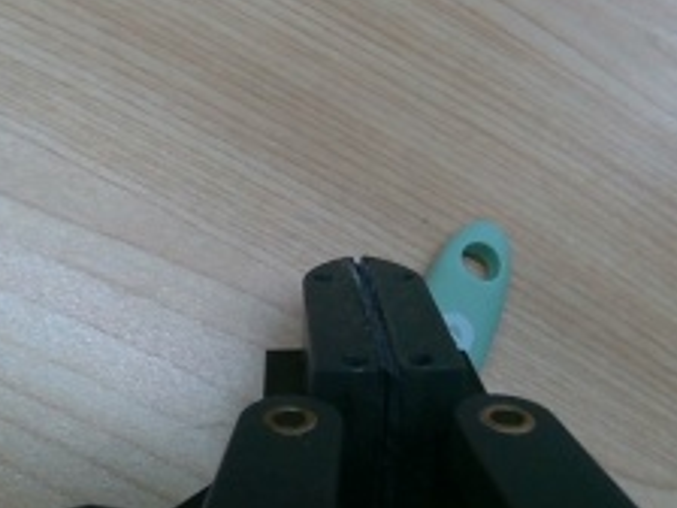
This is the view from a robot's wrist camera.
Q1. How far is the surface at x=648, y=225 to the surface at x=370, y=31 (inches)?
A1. ~2.8in

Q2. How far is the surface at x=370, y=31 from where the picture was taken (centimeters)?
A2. ~14.0cm

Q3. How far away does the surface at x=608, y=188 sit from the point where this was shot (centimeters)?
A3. ~14.1cm

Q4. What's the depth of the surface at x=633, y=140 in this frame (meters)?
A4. ~0.147m

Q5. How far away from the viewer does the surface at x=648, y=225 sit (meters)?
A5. ~0.140m

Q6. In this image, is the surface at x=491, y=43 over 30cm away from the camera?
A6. no

